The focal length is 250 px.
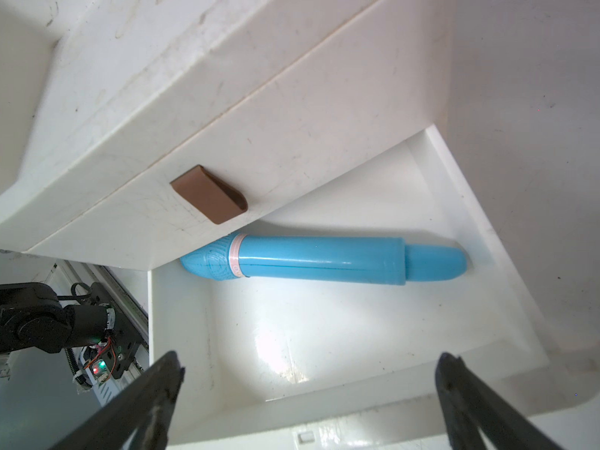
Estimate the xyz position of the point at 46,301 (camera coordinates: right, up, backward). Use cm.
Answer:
(-36.1, -10.2, -36.4)

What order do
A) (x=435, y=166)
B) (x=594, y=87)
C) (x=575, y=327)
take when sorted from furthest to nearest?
1. (x=594, y=87)
2. (x=575, y=327)
3. (x=435, y=166)

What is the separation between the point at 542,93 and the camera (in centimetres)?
25.5

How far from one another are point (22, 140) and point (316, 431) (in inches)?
9.63

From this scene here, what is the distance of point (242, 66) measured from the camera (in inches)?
3.45

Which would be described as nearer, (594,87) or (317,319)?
(317,319)

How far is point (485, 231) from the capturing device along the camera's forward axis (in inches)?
4.67

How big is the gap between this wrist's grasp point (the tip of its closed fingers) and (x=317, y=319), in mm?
121

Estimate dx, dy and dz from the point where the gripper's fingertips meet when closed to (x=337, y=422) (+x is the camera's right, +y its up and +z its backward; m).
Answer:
(0.017, -0.044, -0.033)

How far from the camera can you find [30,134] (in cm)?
16.9

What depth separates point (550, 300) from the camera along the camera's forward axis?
210mm

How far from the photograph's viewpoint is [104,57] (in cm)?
14.5

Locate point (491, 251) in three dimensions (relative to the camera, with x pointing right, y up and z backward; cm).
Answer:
(9.0, -1.2, -11.7)

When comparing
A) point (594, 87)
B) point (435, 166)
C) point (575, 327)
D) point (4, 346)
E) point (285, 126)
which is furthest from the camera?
point (4, 346)

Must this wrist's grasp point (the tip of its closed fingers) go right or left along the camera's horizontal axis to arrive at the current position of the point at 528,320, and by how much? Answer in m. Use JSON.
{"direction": "right", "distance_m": 0.098}

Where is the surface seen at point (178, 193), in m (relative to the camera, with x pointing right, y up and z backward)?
(-0.063, 0.015, -0.131)

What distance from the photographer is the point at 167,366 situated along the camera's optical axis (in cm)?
8.9

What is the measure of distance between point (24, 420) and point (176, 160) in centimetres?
71.5

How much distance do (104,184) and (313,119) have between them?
10.2 centimetres

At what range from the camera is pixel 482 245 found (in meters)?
0.127

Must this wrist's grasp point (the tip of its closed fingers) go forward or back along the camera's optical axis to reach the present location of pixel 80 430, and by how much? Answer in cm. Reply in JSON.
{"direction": "back", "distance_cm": 3.3}

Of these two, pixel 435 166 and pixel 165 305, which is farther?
pixel 165 305

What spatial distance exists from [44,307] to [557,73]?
676mm

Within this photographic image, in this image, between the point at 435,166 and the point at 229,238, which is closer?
the point at 435,166

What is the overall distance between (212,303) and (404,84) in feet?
0.783

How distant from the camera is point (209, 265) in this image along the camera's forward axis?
0.734 ft

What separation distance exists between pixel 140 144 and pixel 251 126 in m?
0.046
